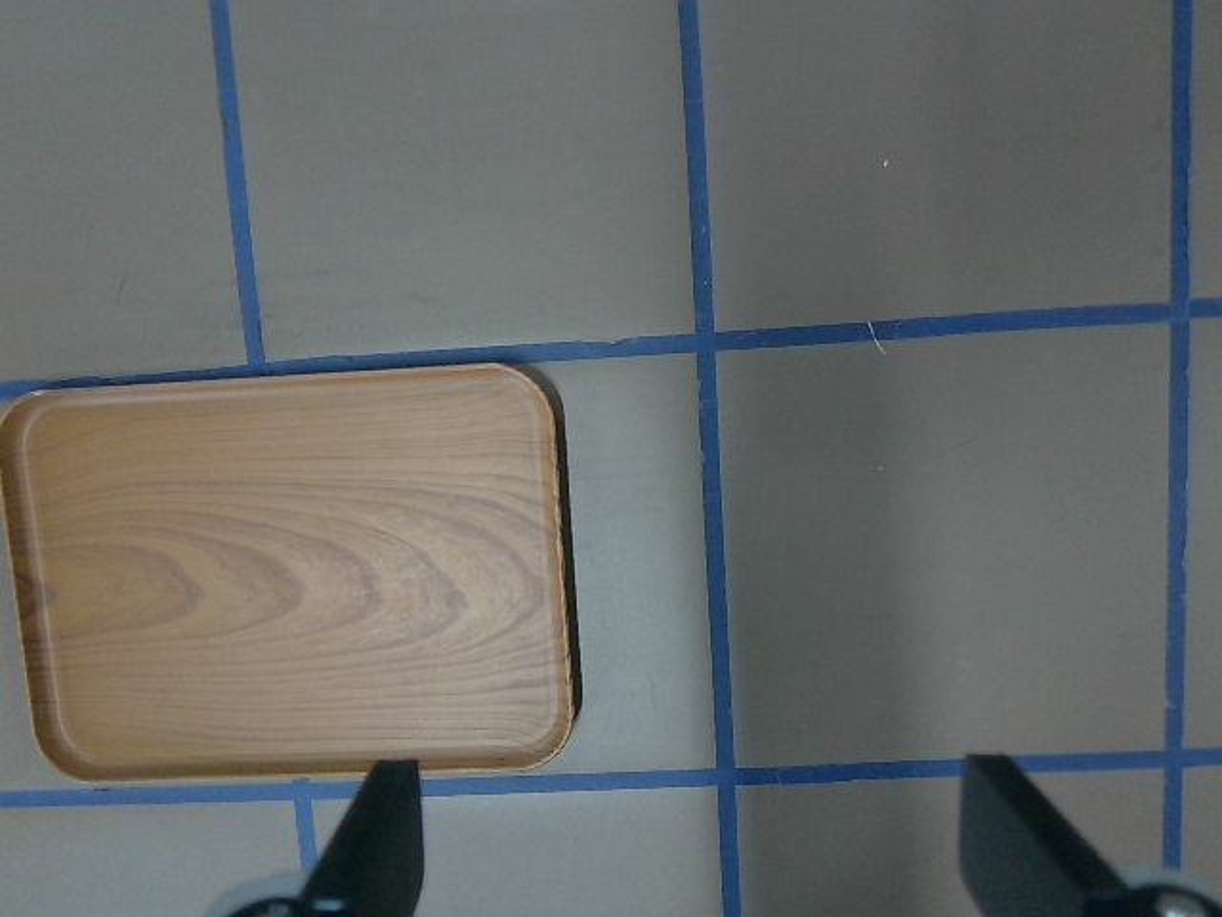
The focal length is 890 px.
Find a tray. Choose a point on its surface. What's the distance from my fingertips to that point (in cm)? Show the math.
Where the fingertips would meet: pixel (684, 779), depth ≈ 16.0 cm
Tray: pixel (287, 564), depth ≈ 49.5 cm
Forward = object depth - fingertip depth = 49.5 - 16.0 = 33.5 cm
Right of the fingertips ≈ -19.6 cm
Down from the fingertips ≈ 0.0 cm
Total distance = sqrt(forward^2 + right^2 + down^2) = sqrt(33.5^2 + (-19.6)^2 + 0.0^2) = 38.8 cm
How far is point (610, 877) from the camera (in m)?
0.508
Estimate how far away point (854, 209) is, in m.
0.458
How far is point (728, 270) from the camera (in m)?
0.465
